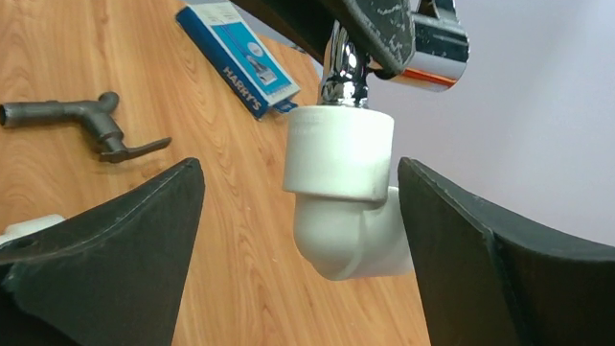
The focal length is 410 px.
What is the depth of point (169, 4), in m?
0.610
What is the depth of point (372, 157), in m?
0.128
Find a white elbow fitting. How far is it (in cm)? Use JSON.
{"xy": [348, 221], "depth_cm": 12.6}
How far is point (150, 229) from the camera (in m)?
0.100
